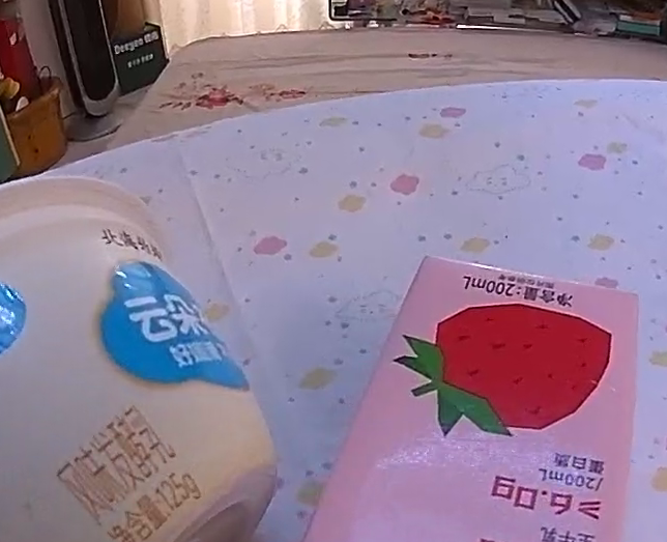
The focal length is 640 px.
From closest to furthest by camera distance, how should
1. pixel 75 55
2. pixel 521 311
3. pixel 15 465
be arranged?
pixel 15 465 → pixel 521 311 → pixel 75 55

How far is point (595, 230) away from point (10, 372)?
0.583 ft

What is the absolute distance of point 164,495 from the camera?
0.232 feet

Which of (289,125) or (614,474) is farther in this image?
(289,125)

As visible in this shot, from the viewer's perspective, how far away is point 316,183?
213mm

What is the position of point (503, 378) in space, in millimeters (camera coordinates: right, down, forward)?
(29, 18, 106)

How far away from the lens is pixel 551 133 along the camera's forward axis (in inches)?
8.90

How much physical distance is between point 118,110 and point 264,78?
0.643m

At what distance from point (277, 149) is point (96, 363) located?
0.160 m

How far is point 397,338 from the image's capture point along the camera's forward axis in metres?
0.116

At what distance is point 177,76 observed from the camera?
200.6 cm

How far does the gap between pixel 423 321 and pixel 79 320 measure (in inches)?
2.56

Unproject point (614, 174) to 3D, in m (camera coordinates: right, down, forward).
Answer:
(0.098, -0.039, 0.212)

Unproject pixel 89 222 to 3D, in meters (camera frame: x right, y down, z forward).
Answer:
(-0.035, -0.009, 0.089)

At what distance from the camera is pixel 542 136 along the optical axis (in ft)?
0.739

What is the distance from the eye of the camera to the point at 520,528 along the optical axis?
84mm

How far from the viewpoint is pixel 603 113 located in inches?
9.28

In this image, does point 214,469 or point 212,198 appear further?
point 212,198

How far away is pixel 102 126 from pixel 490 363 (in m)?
2.229

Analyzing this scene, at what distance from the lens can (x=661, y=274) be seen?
0.181 m

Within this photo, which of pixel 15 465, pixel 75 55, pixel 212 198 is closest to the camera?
pixel 15 465

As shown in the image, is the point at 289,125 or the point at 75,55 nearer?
the point at 289,125

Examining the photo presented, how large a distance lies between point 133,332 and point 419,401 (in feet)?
0.163
